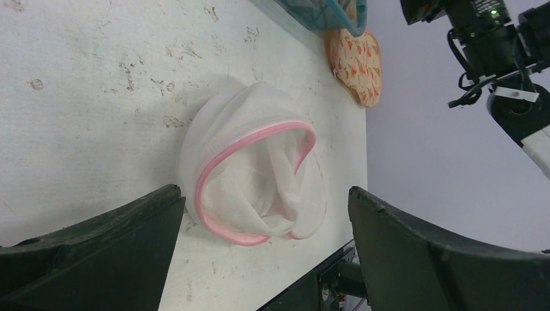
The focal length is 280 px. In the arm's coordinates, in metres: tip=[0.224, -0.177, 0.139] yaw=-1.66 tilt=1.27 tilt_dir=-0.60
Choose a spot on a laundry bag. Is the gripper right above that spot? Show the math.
Laundry bag: pixel (253, 184)
Spot straight below the gripper: (127, 188)
Error right in the picture ≈ 0.157 m
Error up in the picture ≈ 0.005 m
Picture right, in the arm's axes = (cos(yaw), sin(yaw)) = (cos(-1.66), sin(-1.66)) = (-0.089, -0.996)
Picture up, in the arm's axes = (-sin(yaw), cos(yaw)) = (0.996, -0.089)
Move = error right * picture right + error up * picture up = 0.157 * (-0.089, -0.996) + 0.005 * (0.996, -0.089) = (-0.009, -0.157) m
Target = tip + move = (0.224, -0.177) + (-0.009, -0.157) = (0.215, -0.334) m
Length of the move = sqrt((-0.009)^2 + (-0.157)^2) = 0.157 m
Lined up (within 0.02 m)? 0.157 >= 0.02, so no
